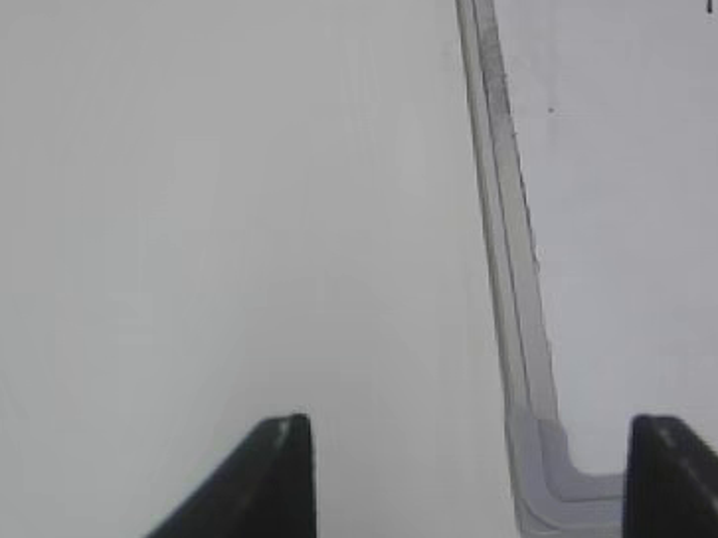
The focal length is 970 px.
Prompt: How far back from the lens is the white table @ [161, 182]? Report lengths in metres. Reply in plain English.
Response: Along the camera's viewing axis, the white table @ [161, 182] is 0.467 metres out.

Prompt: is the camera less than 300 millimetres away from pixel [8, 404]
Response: nope

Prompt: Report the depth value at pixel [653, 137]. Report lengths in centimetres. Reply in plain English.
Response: Measured from the camera, pixel [653, 137] is 44.5 centimetres away.

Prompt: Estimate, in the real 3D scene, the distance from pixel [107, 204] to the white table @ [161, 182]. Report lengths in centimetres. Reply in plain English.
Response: Pixel [107, 204] and the white table @ [161, 182] are 2.6 centimetres apart.

